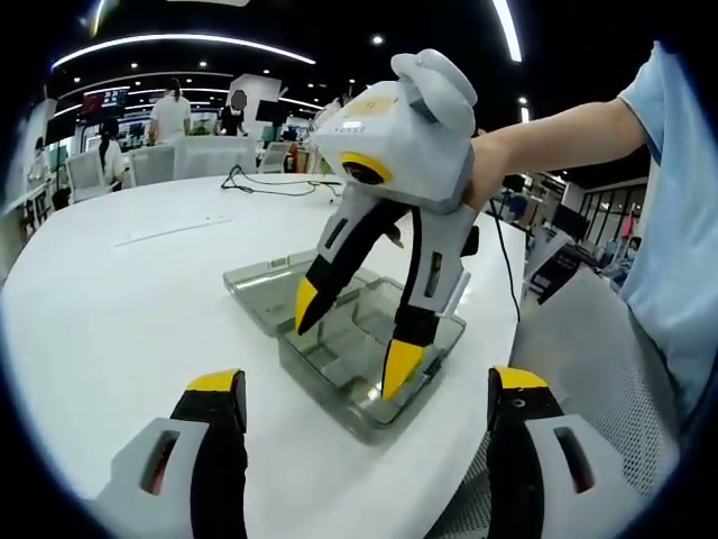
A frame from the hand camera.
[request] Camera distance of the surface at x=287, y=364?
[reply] 7.8 in
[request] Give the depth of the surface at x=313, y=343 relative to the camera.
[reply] 8.8 in
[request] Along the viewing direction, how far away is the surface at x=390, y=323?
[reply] 11.1 in
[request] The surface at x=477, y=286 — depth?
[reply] 17.1 in
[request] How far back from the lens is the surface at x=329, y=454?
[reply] 5.2 in
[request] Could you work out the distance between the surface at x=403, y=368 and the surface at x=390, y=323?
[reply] 5.9 in
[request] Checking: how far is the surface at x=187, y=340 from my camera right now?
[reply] 7.0 in
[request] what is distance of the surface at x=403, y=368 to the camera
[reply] 5.3 in
